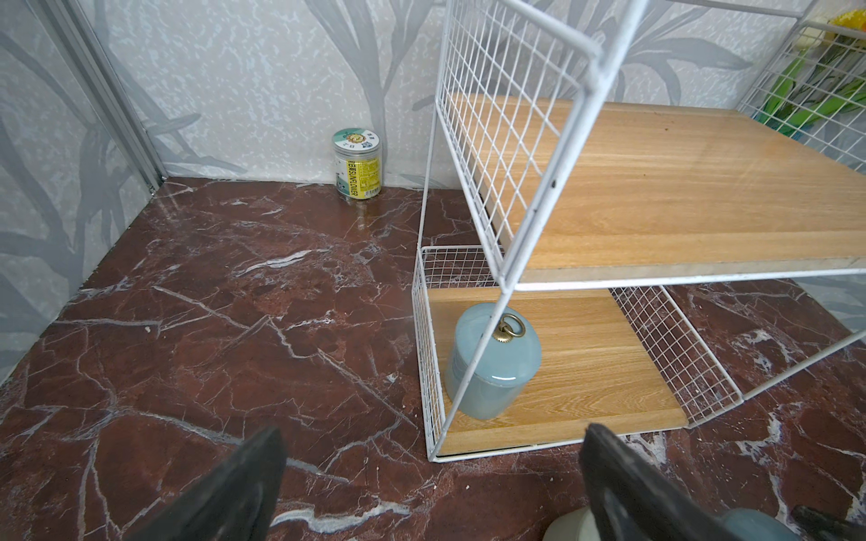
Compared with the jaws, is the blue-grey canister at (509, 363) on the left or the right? right
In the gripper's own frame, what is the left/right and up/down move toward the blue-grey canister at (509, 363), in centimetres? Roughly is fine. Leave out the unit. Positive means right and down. (7, 10)
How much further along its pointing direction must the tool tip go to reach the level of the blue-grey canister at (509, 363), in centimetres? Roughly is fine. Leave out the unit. 14
